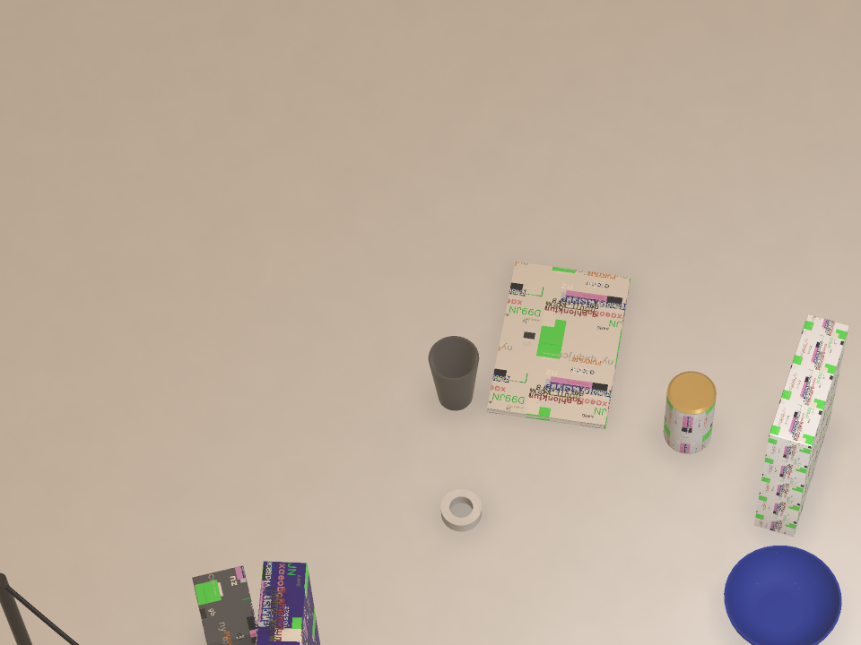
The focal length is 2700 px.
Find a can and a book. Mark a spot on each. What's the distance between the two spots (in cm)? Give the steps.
Can: pixel (689, 412), depth: about 360.9 cm
Book: pixel (559, 345), depth: about 379.3 cm
Difference in the image plane: about 18.7 cm
Depth difference = 379.3 - 360.9 = 18.4 cm
Straight-line distance = sqrt(difference in the image plane^2 + depth difference^2) = sqrt(18.7^2 + 18.4^2) = 26.2 cm
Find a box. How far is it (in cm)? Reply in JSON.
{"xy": [800, 425], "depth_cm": 343.2}
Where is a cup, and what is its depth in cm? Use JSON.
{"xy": [454, 371], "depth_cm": 375.8}
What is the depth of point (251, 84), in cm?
405.0
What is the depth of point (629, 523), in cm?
366.1
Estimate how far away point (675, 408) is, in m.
3.615
